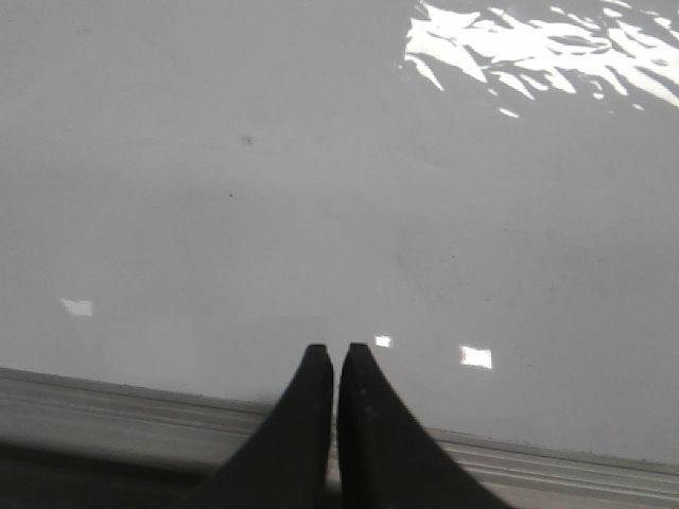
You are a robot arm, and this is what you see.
| the surface at 67,234 distance to camera (meters) | 0.166 |
| the surface at 486,62 distance from viewpoint (meters) | 0.166 |
| the surface at 643,443 depth value (meters) | 0.153 |
| real distance the surface at 643,443 to the surface at 226,243 (meters) | 0.137 |
